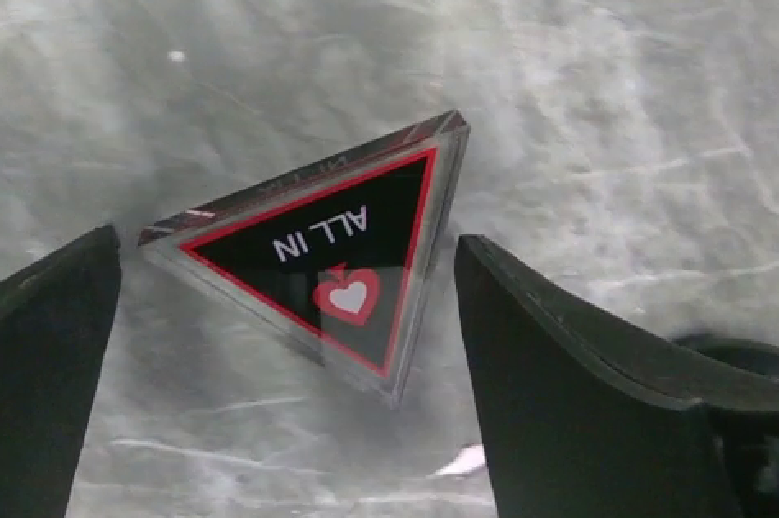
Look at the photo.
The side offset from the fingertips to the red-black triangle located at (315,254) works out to 7 millimetres right.
